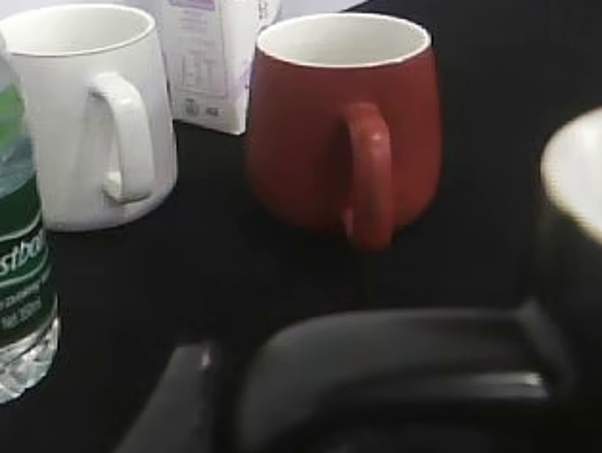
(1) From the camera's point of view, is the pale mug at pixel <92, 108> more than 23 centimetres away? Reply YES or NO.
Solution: YES
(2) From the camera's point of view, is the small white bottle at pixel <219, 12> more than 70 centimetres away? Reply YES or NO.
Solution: NO
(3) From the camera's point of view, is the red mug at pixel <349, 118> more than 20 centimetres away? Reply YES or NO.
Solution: YES
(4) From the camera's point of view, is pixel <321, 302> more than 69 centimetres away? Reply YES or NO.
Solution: NO
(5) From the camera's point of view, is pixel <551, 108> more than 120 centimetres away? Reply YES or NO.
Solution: NO
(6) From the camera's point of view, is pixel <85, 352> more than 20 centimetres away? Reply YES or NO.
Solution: YES
